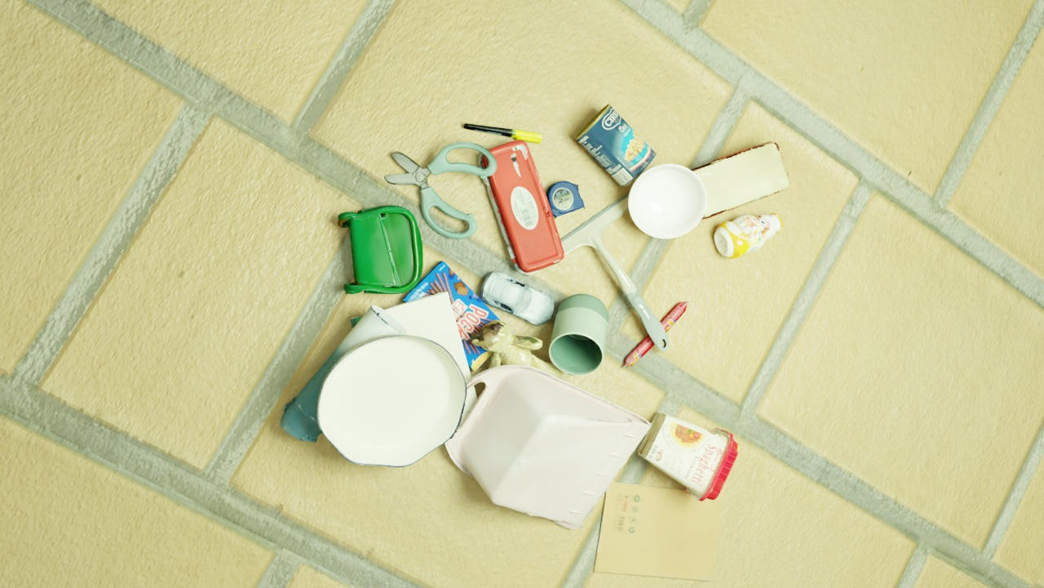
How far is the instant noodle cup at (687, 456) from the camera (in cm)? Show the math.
Opposite edges: (647, 432), (729, 473)
Actual size across the view ≈ 14.6 cm
Size in the image = √((729 − 647)² + (473 − 432)²) = 92 px
Focal length ≈ 750 px
Distance from the camera = focal length × actual size ÷ size in the image = 750 × 14.6 ÷ 92 = 119.0 cm
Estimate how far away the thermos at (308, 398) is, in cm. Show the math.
Opposite edges: (388, 315), (290, 436)
Actual size across the view ≈ 22.3 cm
Size in the image = √((388 − 290)² + (436 − 315)²) = 156 px
Distance from the camera = focal length × actual size ÷ size in the image = 750 × 22.3 ÷ 156 = 107.2 cm
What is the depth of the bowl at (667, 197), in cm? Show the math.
Opposite edges: (627, 202), (707, 202)
Actual size across the view ≈ 12.6 cm
Size in the image = 707 − 627 = 80 px
Distance from the camera = focal length × actual size ÷ size in the image = 750 × 12.6 ÷ 80 = 118.1 cm
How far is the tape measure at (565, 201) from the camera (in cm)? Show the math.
Opposite edges: (558, 181), (569, 212)
Actual size across the view ≈ 5.2 cm
Size in the image = √((569 − 558)² + (212 − 181)²) = 33 px
Distance from the camera = focal length × actual size ÷ size in the image = 750 × 5.2 ÷ 33 = 118.2 cm
